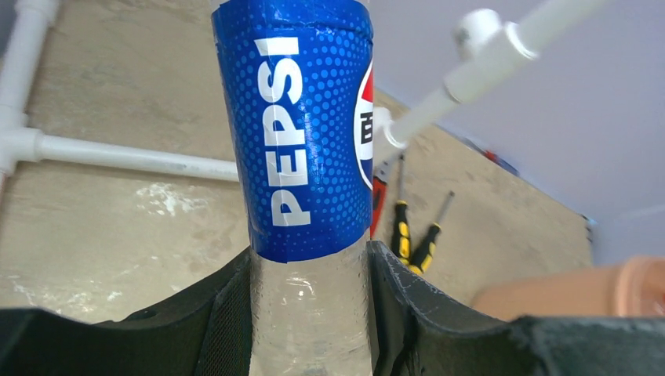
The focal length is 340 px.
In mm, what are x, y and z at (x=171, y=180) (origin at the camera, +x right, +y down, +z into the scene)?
(-204, -13, 411)

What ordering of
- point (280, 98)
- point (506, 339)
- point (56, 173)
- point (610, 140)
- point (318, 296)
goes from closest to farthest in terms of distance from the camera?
point (506, 339) < point (280, 98) < point (318, 296) < point (56, 173) < point (610, 140)

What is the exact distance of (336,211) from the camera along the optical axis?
10.3cm

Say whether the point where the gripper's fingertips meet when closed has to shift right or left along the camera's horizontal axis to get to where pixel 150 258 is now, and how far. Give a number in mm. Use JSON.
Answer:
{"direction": "left", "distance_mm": 200}

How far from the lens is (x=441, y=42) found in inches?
21.84

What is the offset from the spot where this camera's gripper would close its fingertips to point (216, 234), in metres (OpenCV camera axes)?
(-0.142, 0.030, 0.266)

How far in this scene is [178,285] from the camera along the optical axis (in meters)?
0.377

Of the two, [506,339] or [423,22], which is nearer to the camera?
[506,339]

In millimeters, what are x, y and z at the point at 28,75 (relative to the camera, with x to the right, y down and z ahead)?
(-332, -124, 358)

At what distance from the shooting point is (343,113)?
0.097 meters

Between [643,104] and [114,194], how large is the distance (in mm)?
813

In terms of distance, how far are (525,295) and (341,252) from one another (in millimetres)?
464

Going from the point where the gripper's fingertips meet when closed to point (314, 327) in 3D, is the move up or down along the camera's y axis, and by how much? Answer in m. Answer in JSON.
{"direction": "down", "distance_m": 0.024}

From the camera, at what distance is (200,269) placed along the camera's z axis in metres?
0.393

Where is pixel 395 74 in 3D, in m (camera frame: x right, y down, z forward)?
(0.108, -0.219, 0.629)

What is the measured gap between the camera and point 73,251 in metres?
0.343

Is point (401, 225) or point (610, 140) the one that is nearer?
point (401, 225)

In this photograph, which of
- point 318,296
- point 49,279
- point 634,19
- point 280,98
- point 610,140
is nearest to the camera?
point 280,98

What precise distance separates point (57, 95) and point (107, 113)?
0.168 ft

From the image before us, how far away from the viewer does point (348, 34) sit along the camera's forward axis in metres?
0.091

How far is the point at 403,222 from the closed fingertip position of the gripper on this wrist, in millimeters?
401

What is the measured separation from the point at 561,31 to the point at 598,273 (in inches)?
12.33

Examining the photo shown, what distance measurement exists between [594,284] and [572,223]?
1.665 ft

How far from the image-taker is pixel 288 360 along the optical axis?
12.3 cm

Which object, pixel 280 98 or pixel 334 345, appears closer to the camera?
pixel 280 98

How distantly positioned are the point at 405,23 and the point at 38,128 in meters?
0.511

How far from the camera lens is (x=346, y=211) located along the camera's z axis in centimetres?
10.5
